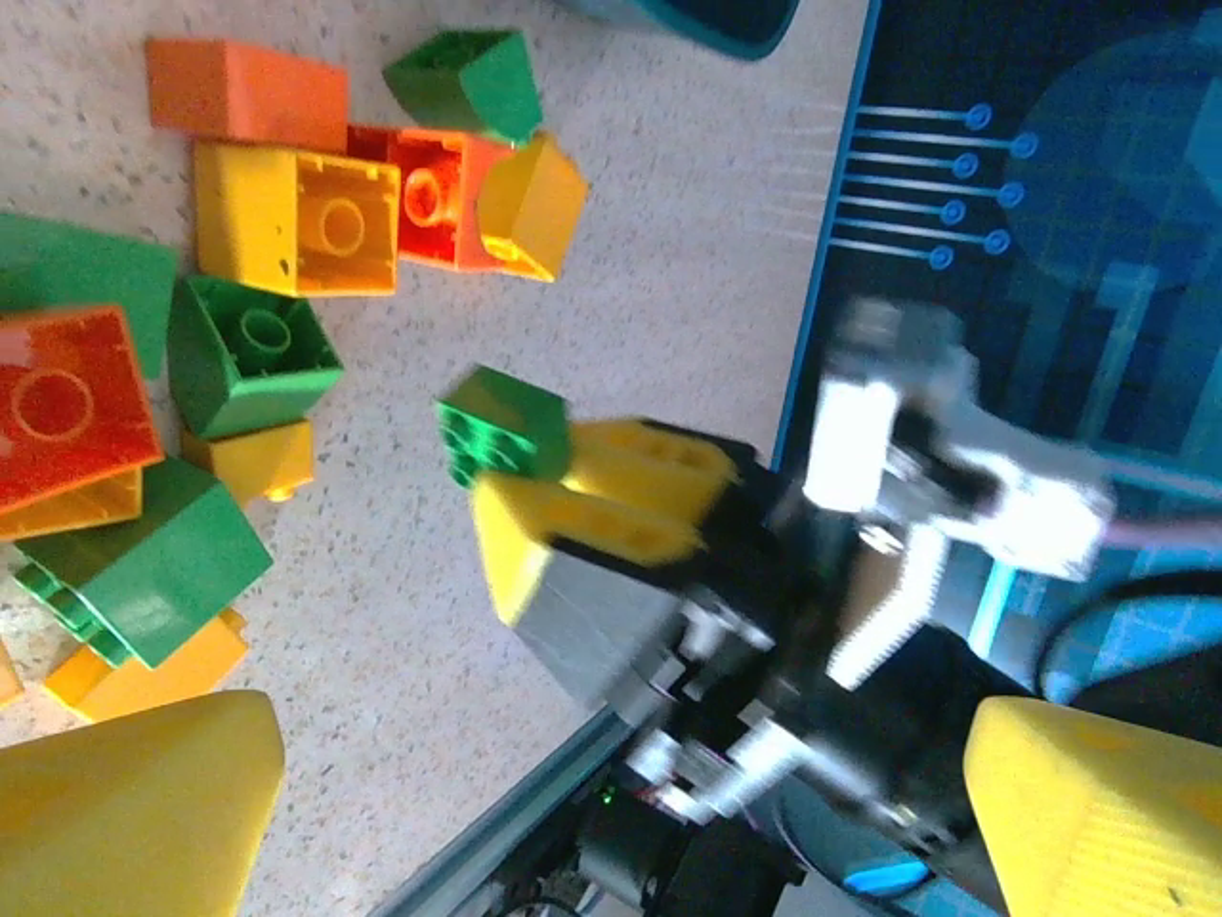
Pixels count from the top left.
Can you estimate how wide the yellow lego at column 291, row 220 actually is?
roughly 1.2 in

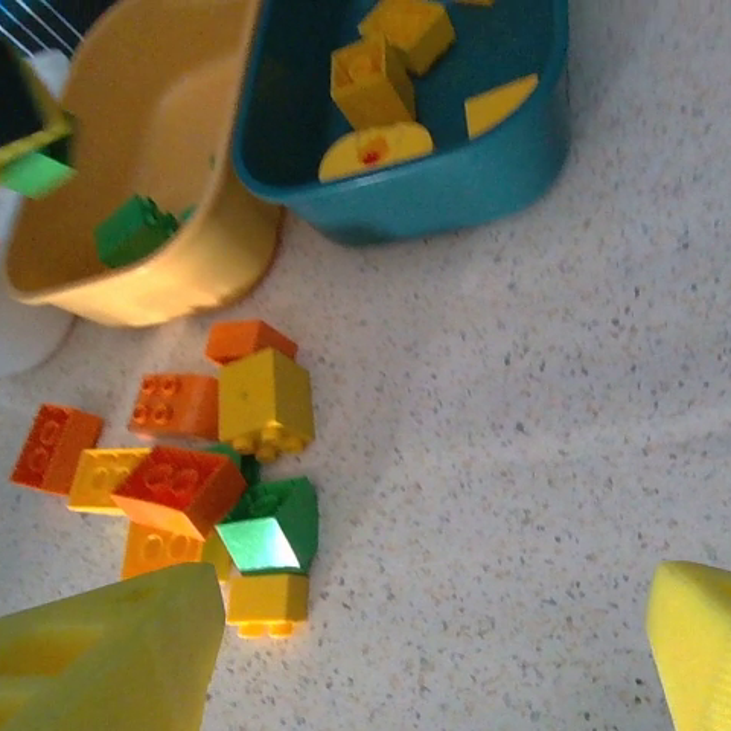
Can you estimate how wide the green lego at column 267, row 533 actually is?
roughly 1.7 in

